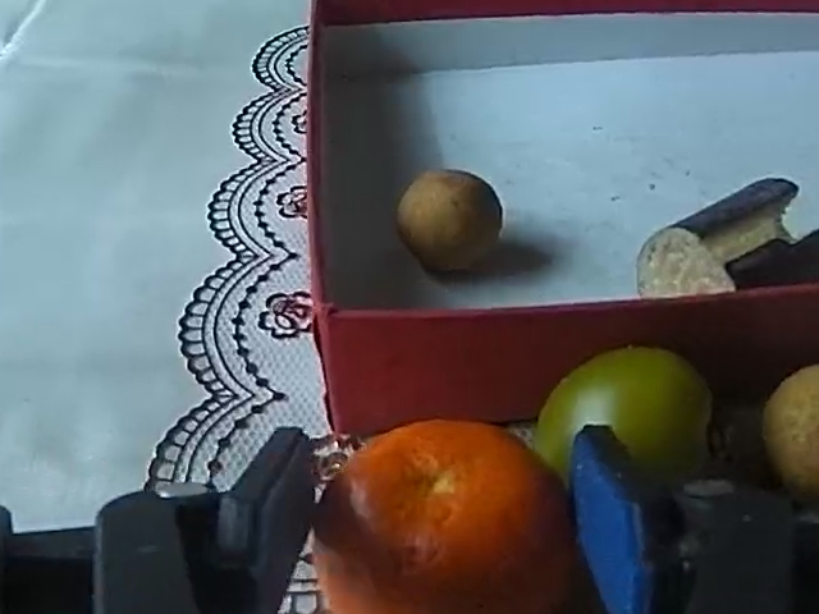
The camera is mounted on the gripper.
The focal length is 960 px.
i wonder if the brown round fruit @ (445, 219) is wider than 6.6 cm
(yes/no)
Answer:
no
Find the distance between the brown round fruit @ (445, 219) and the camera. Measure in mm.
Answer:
Estimated at 235 mm.
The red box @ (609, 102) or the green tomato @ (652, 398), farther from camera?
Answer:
The red box is more distant.
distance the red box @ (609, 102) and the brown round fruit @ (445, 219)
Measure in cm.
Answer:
Estimated: 11.3 cm.
